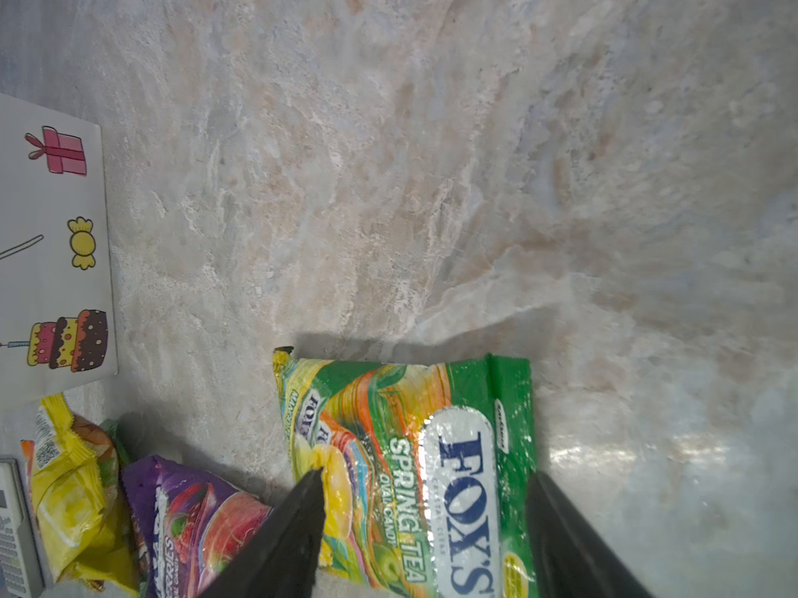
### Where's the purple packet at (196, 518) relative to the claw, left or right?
Left, that's it.

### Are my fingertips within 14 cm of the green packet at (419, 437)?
Yes

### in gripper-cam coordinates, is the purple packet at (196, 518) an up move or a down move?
Go down.

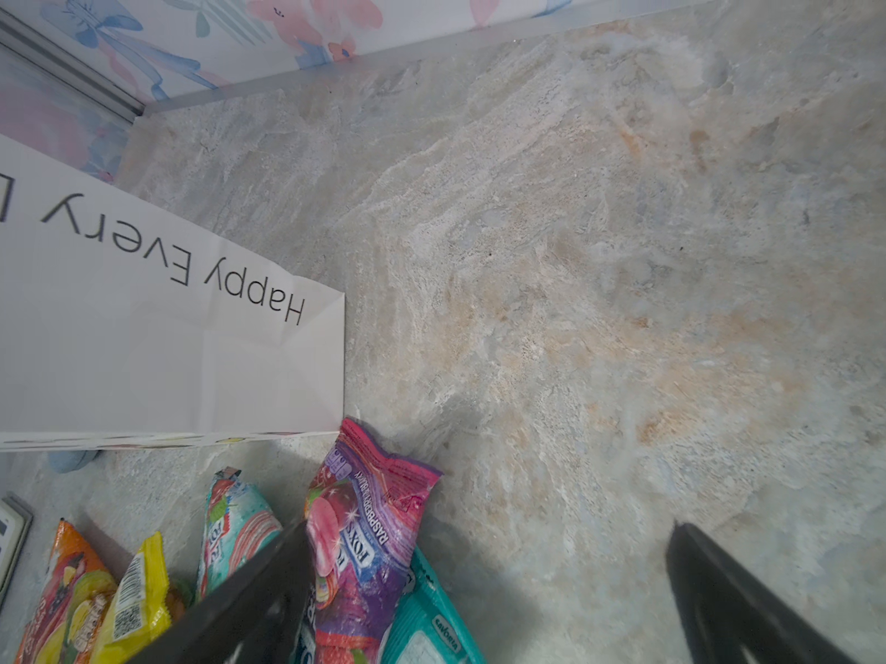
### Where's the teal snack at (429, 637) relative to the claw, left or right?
Left, that's it.

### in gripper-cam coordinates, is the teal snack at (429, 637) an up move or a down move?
Go down.

